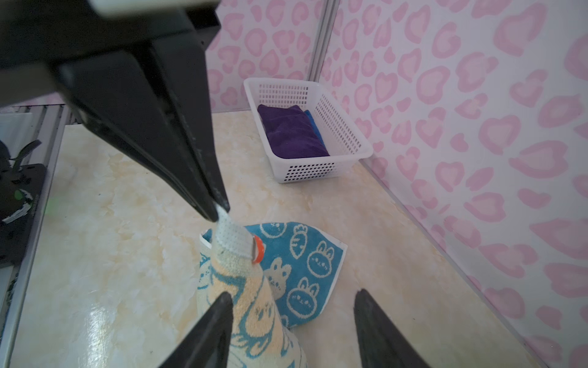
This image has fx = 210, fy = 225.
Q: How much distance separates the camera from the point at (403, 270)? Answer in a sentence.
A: The point at (403, 270) has a depth from the camera of 424 millimeters.
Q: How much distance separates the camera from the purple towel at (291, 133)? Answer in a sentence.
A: The purple towel at (291, 133) has a depth from the camera of 580 millimeters.
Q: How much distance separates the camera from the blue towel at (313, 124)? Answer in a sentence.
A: The blue towel at (313, 124) has a depth from the camera of 672 millimeters.
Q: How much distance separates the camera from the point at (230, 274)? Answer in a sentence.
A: The point at (230, 274) has a depth from the camera of 120 millimeters.
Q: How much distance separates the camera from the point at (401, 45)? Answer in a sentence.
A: The point at (401, 45) has a depth from the camera of 496 millimeters.
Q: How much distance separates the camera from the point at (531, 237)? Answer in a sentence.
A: The point at (531, 237) has a depth from the camera of 366 millimeters.
